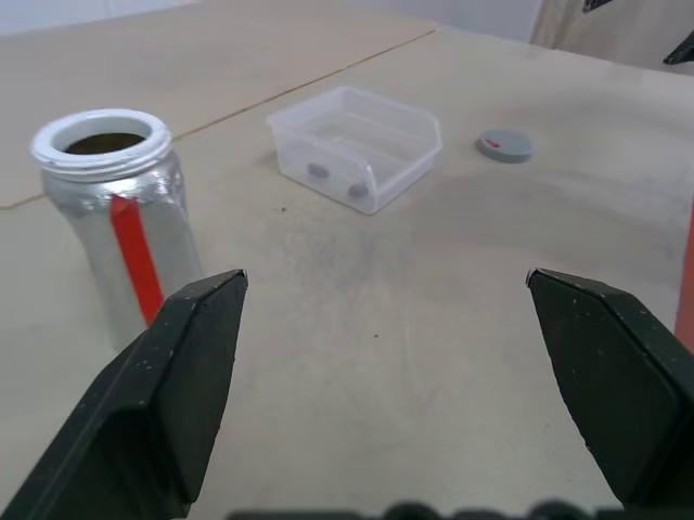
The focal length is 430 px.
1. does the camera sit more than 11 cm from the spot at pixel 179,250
yes
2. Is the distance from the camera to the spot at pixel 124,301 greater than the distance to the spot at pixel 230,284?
yes
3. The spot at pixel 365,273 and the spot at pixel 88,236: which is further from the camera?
spot at pixel 365,273
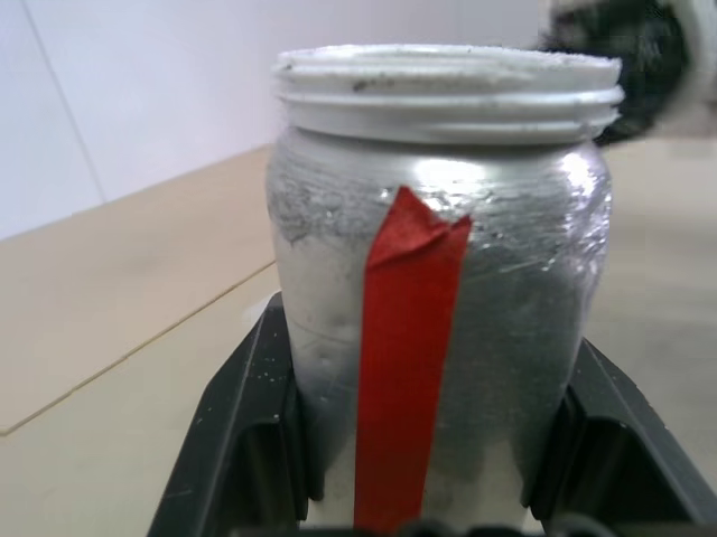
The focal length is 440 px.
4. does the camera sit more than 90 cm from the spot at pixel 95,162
no
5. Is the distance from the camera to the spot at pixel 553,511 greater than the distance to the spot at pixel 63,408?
no
